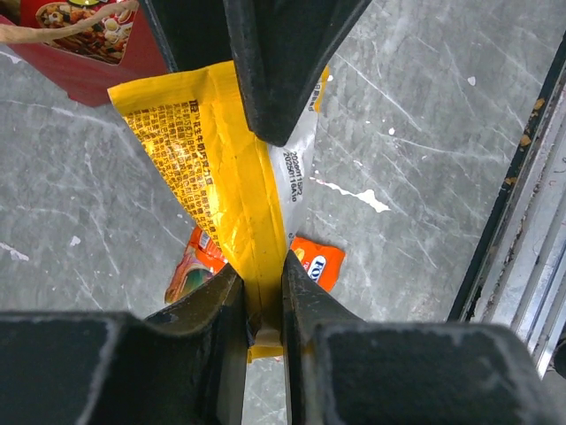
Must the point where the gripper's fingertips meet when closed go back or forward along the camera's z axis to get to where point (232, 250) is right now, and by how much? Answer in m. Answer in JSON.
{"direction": "back", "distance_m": 0.044}

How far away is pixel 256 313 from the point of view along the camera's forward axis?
11.4cm

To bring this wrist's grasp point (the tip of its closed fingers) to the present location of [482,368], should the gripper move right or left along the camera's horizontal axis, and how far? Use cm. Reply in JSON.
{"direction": "right", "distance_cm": 1.7}

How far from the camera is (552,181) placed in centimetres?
37.3

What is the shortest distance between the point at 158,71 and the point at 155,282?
0.251 meters

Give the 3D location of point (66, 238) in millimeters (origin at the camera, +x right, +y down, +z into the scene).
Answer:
(-264, 29, 421)

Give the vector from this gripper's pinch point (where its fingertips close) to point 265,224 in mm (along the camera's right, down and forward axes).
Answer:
(-6, -16, -43)

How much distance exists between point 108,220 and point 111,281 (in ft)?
0.238

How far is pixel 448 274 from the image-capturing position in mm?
378

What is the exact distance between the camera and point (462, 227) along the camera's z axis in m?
0.379

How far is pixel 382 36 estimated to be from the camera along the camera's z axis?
0.401 m

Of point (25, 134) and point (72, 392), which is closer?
point (72, 392)

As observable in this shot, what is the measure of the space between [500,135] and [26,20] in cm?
47.3

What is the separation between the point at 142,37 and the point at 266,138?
15.4 cm

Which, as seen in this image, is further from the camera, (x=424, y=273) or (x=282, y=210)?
(x=424, y=273)

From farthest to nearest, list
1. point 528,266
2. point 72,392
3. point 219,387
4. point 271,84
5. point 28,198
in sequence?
point 28,198
point 528,266
point 271,84
point 219,387
point 72,392

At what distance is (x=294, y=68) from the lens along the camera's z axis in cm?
9.5

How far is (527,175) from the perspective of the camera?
37.7 centimetres

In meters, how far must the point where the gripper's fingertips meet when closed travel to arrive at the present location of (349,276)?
0.254

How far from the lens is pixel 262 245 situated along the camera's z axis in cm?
10.7

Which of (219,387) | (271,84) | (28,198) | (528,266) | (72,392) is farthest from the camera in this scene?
(28,198)

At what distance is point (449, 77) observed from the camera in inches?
15.40

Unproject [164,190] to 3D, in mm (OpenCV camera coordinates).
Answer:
(-140, -29, 413)

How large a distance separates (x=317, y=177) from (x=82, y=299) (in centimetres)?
31.6

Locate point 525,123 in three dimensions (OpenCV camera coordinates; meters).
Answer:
(0.271, -0.101, 0.381)

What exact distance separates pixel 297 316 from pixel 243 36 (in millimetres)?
65

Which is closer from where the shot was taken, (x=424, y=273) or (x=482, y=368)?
(x=482, y=368)
